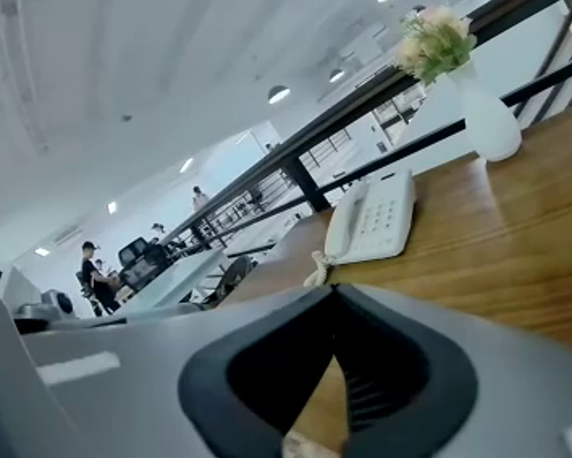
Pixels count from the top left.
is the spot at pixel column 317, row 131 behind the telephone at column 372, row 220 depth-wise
yes
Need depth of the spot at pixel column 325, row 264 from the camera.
63.7 cm
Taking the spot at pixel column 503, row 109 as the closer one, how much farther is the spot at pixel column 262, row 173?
94.9 cm
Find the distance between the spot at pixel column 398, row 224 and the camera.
51.0 cm
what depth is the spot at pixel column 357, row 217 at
62.4 cm
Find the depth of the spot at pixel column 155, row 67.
375.4 cm
